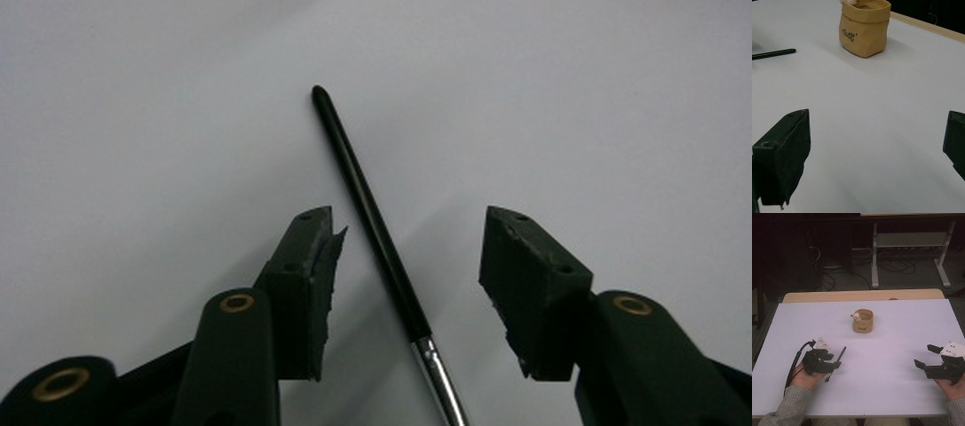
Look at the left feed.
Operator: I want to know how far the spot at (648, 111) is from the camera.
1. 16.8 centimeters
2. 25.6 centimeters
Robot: 1
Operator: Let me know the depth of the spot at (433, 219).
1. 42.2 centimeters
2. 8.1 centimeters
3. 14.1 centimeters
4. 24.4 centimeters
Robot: 3
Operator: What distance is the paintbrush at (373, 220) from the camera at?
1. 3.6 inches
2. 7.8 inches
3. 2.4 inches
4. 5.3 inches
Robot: 4
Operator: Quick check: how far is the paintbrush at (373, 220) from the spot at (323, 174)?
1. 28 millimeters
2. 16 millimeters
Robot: 1
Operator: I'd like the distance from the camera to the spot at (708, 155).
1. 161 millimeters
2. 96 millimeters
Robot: 1
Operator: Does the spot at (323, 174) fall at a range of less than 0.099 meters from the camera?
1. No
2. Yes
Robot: 1
